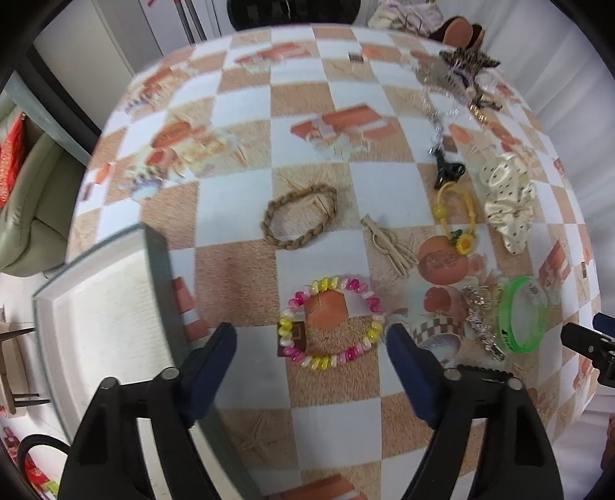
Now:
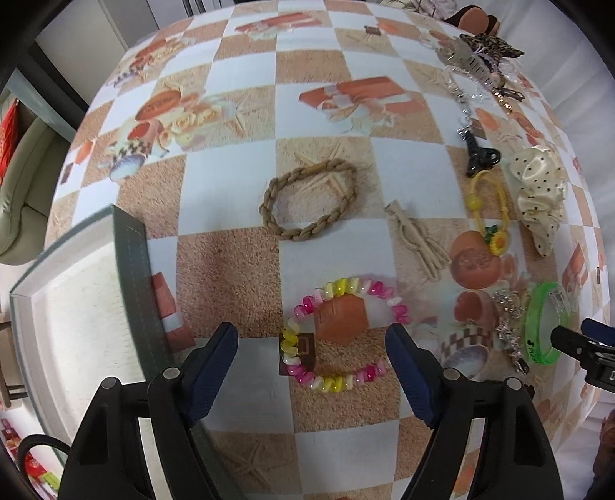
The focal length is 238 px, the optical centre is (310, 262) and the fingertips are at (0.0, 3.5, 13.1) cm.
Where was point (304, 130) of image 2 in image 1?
[295, 159]
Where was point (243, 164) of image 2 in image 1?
[246, 189]
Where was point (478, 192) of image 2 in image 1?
[446, 202]
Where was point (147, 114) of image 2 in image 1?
[162, 143]
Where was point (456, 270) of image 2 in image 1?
[424, 269]
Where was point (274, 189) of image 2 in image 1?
[271, 209]
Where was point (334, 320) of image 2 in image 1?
[320, 310]
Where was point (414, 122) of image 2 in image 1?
[388, 145]
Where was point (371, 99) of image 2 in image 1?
[351, 127]
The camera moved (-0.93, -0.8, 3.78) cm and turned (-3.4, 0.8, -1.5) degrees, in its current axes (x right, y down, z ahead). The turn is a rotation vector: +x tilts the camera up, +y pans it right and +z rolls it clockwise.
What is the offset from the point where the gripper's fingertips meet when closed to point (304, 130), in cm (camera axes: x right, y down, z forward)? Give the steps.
Same point in image 1: (295, 159)
Lens distortion: too large to triangulate
Depth ≈ 14.9 cm
Right of the camera ≈ -0.4 cm
Down from the camera ≈ -9.3 cm
Offset = (right, down, depth) − fingertips = (-0.4, -9.3, 14.9) − (0.0, 3.5, 13.1) = (-0.4, -12.8, 1.8) cm
Is that point where the fingertips would close? no
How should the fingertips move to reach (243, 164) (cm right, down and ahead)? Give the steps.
Same point in image 1: (246, 189)
Lens distortion: small
Corrected for the turn = (246, 189) rotated by (3.4, -0.8, 1.5) degrees = (243, 171)
Disparity in y = 171 − 164 = 7 px, too small to triangulate
Depth ≈ 14.4 cm
Right of the camera ≈ -4.4 cm
Down from the camera ≈ -6.5 cm
Offset = (right, down, depth) − fingertips = (-4.4, -6.5, 14.4) − (0.0, 3.5, 13.1) = (-4.4, -10.0, 1.3) cm
Is that point where the fingertips would close? no
